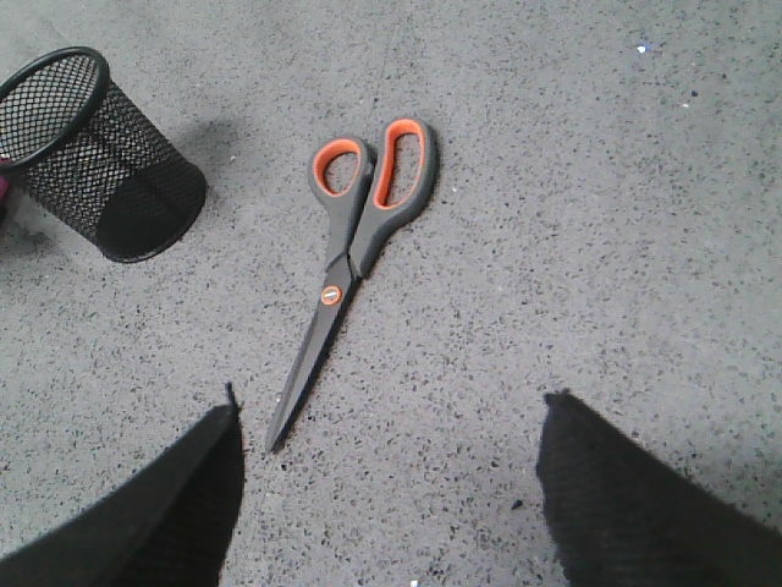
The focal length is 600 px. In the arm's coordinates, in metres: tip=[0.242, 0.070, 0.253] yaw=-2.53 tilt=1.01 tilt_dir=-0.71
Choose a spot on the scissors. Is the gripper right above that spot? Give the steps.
Scissors: at (362, 214)
Going straight down, the gripper lands at: (535, 557)
Offset right in the image ≈ -0.062 m
Offset up in the image ≈ 0.172 m
Image right, in the arm's axes = (cos(yaw), sin(yaw)) = (cos(-2.53), sin(-2.53)) = (-0.819, -0.574)
Image up, in the arm's axes = (-sin(yaw), cos(yaw)) = (0.574, -0.819)
Move = offset right · image right + offset up · image up = -0.062 · (-0.819, -0.574) + 0.172 · (0.574, -0.819) = (0.150, -0.105) m
Target = tip + move = (0.242, 0.070) + (0.150, -0.105) = (0.392, -0.035) m
Length of the move = √(0.150² + (-0.105)²) = 0.183 m
Lined up (within 0.02 m)? 0.183 ≥ 0.02, so no
